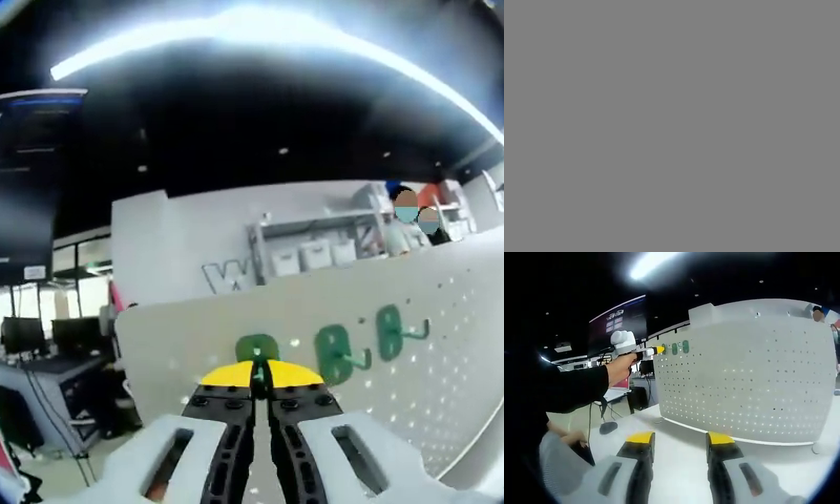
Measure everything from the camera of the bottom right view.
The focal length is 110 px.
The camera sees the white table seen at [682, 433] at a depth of 39.5 centimeters.
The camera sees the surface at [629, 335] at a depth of 29.2 centimeters.
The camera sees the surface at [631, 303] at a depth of 57.7 centimeters.
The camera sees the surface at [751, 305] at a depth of 176.7 centimeters.
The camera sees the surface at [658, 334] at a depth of 421.0 centimeters.
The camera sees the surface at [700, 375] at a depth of 35.3 centimeters.
